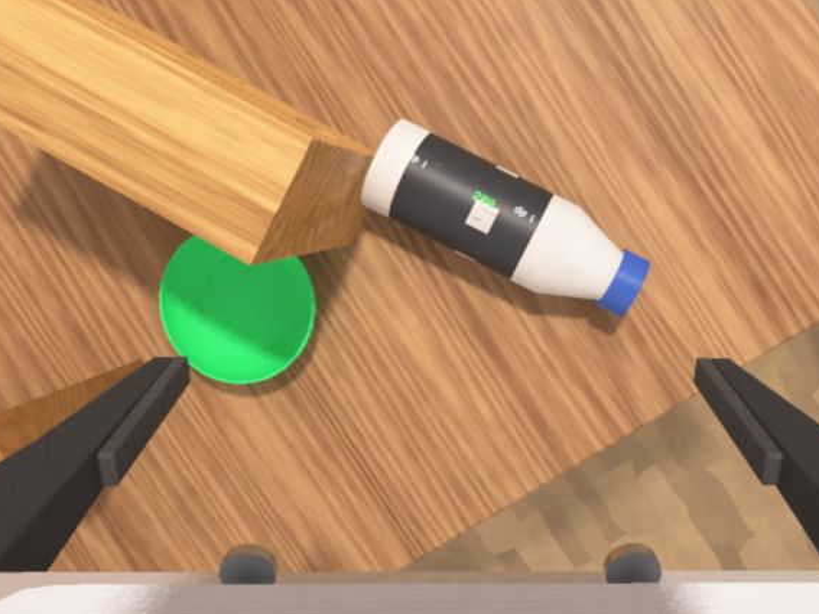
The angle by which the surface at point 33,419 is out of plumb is 0 deg.
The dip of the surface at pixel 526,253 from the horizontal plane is 17 deg.
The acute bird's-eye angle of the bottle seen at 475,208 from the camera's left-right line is 26 deg.
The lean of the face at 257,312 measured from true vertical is 90 deg.
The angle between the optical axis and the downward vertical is 13 deg.
